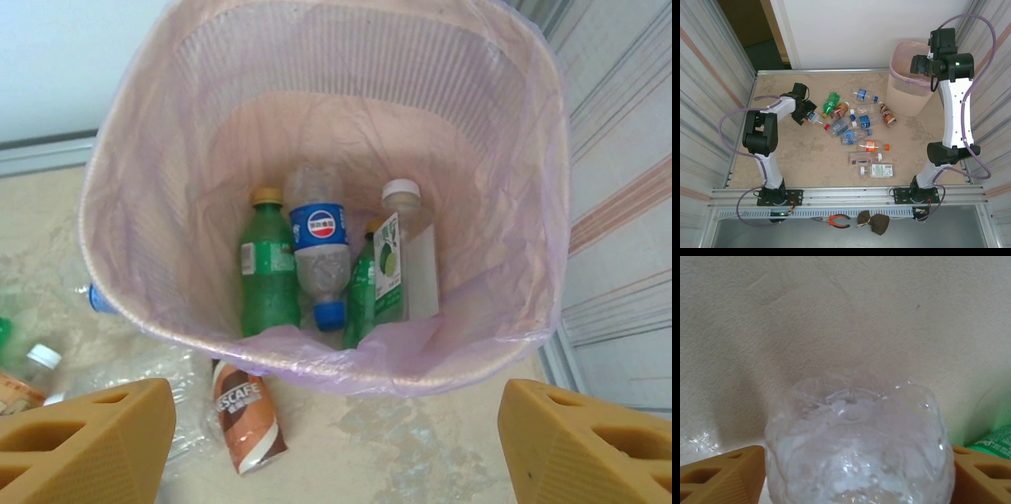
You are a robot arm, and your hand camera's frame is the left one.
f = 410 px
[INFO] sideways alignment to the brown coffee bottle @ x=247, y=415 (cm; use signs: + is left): 8.7
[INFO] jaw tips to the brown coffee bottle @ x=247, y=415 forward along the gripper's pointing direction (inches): 8.4
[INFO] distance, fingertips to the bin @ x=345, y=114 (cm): 31.9
